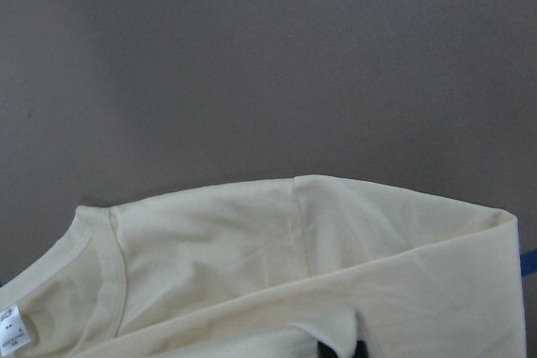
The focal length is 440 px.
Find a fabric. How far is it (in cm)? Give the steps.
Position in the image: (222, 270)
Edge pixels: (30, 266), (519, 266)
Span in pixels = 519 - 30 = 489 px
True span ~ 28.2 cm
Distance from the camera = focal length * true span / span in pixels = 440 * 28.2 / 489 = 25.4 cm
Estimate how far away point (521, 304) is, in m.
0.211
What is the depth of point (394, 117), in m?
0.223
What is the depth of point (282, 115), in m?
0.236
